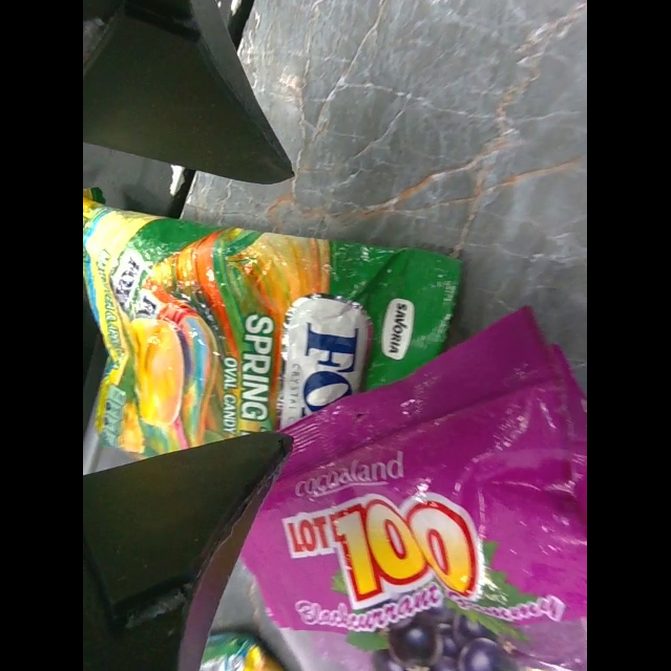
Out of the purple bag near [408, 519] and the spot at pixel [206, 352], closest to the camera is the purple bag near [408, 519].
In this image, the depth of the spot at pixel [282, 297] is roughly 0.167m.
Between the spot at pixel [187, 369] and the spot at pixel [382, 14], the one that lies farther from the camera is the spot at pixel [187, 369].
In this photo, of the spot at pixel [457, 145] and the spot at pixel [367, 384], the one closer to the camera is the spot at pixel [457, 145].
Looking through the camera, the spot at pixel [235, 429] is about 0.191m away.
